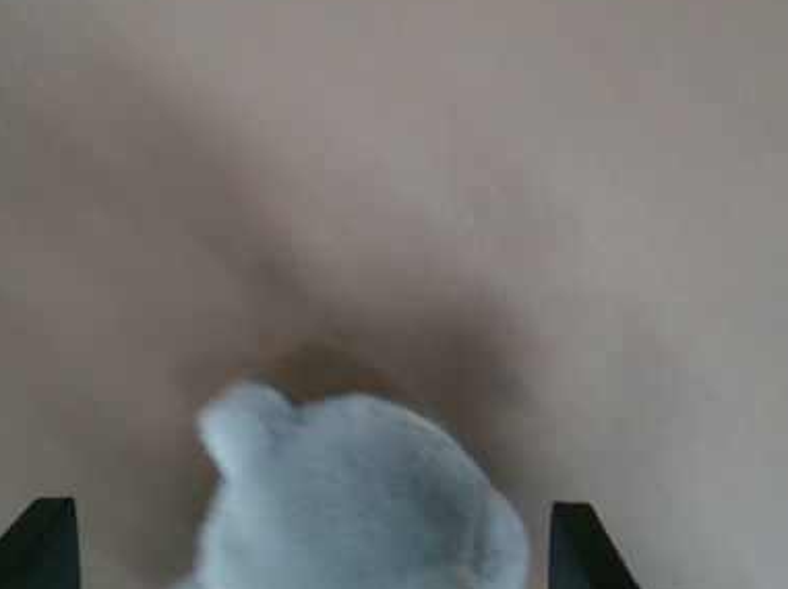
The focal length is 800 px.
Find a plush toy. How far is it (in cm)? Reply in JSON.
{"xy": [365, 556], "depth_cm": 19.1}
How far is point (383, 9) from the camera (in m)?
0.229
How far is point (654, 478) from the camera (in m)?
0.288
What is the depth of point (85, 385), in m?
0.239
